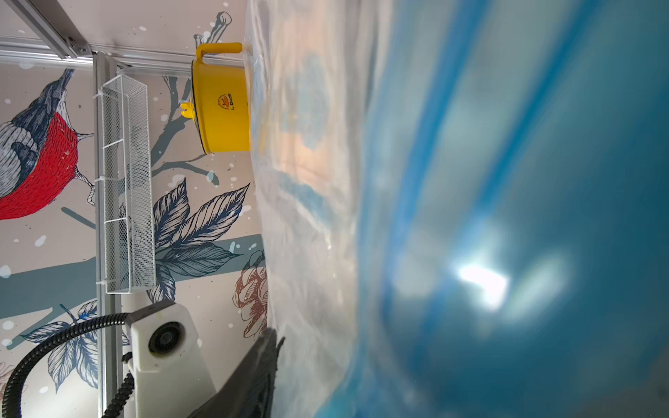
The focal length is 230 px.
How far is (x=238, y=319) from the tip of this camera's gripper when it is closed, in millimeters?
642

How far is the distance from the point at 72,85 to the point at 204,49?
1.286 feet

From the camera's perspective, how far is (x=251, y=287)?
65.5 centimetres

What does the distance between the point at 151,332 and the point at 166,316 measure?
1.6 cm

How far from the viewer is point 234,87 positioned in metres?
0.45

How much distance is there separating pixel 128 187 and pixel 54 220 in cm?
18.9

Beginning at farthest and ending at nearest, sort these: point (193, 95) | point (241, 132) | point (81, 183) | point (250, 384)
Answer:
1. point (81, 183)
2. point (241, 132)
3. point (193, 95)
4. point (250, 384)

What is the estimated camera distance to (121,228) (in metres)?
0.53

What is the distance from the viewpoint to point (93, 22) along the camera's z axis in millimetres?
526

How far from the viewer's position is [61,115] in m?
0.56

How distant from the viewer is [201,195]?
645 millimetres

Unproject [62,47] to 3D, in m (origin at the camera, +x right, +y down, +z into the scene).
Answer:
(-0.606, -0.332, 0.525)

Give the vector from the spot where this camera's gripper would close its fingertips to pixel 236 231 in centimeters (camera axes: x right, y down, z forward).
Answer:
(-27.2, 1.5, 56.6)

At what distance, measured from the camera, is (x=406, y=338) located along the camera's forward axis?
4.04 inches

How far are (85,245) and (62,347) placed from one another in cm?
20.6

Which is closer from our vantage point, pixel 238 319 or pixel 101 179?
pixel 101 179

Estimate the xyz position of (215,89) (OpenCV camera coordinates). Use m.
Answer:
(-0.219, -0.204, 0.439)

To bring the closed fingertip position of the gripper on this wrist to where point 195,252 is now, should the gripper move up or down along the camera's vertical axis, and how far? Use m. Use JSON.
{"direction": "down", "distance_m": 0.063}

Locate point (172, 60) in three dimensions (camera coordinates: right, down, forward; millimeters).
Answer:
(-433, -369, 635)

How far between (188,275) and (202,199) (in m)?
0.19

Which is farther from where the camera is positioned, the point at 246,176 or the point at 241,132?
the point at 246,176

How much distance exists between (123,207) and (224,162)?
0.25 metres

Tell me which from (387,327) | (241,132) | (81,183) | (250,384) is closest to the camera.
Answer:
(250,384)

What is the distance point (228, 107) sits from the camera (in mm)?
451

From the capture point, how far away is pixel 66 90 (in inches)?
22.48

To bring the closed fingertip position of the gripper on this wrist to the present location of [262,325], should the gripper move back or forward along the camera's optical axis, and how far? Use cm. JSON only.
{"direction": "forward", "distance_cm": 55.6}

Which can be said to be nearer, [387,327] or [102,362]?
[387,327]
